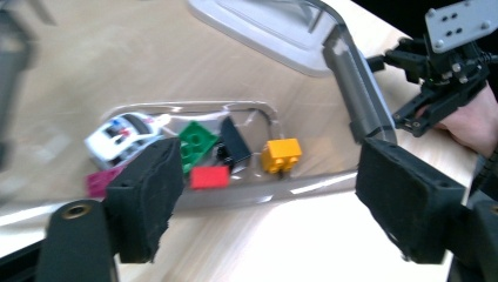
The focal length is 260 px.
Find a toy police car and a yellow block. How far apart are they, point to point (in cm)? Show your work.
Toy police car: pixel (128, 132), depth: about 22.2 cm
Yellow block: pixel (281, 154), depth: about 25.1 cm
Difference in the image plane: about 13.8 cm
Depth difference = 25.1 - 22.2 = 2.9 cm
Straight-line distance = sqrt(difference in the image plane^2 + depth difference^2) = sqrt(13.8^2 + 2.9^2) = 14.1 cm
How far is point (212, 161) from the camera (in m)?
0.250
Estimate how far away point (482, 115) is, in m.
0.299
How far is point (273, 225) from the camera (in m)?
0.252
